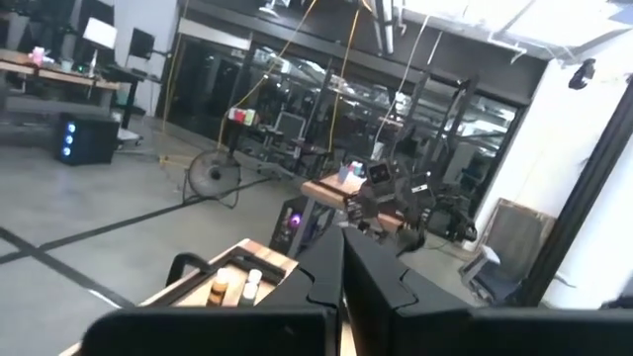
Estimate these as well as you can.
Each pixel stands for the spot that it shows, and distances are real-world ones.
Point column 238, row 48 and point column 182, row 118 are 1.41 m apart.
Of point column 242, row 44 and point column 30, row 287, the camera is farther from point column 242, row 44.
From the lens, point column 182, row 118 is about 5.08 m away.
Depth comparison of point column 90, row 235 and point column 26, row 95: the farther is point column 26, row 95.
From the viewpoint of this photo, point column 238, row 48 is 4.84 m away.
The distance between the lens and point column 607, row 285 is 2.94 m.
